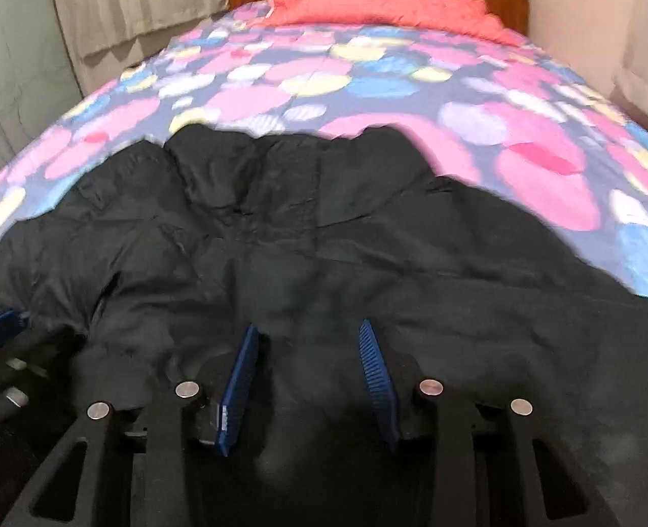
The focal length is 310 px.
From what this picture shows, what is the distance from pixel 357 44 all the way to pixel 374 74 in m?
0.239

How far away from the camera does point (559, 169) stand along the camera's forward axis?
0.257m

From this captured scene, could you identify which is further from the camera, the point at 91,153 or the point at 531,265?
the point at 91,153

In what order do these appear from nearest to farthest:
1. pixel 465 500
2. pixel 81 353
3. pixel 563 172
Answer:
pixel 465 500
pixel 81 353
pixel 563 172

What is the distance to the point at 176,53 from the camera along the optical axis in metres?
0.695

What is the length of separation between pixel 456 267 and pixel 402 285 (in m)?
0.035

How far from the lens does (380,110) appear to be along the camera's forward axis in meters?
0.329

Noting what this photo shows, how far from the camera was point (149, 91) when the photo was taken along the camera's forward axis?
0.472m

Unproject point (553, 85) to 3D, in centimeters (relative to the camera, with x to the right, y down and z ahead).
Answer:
(52.8, -39.5, 47.6)

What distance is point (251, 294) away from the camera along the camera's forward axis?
0.150 meters

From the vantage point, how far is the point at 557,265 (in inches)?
6.14

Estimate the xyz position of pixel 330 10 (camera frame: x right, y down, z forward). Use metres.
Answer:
(0.033, -0.833, 0.781)

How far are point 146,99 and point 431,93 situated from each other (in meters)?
0.480

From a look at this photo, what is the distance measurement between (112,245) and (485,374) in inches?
8.28

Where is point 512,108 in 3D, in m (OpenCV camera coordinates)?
(0.271, -0.216, 0.344)

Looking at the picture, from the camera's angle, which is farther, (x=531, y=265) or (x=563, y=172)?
(x=563, y=172)

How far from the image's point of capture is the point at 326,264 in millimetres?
160

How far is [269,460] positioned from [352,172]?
0.568ft

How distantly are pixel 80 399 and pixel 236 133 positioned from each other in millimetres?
228

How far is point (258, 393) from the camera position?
0.116 metres

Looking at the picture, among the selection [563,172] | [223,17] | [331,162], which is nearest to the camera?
[331,162]

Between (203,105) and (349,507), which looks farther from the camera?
(203,105)

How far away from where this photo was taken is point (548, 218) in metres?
0.215
